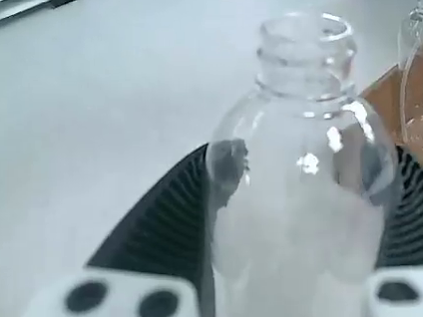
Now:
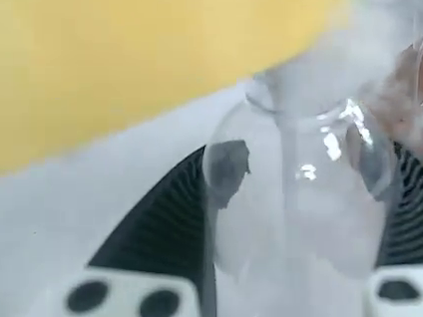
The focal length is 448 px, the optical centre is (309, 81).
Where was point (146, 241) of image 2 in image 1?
on the gripper
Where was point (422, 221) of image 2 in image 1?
on the gripper
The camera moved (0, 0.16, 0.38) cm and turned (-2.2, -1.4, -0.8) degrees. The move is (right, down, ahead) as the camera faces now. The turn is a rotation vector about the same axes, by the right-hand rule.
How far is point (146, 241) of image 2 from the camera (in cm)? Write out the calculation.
In image 1: it moves with the camera, so can't triangulate
Depth by eye ≈ 8.7 cm
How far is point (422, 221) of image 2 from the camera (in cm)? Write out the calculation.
In image 1: it moves with the camera, so can't triangulate
Depth by eye ≈ 9.3 cm
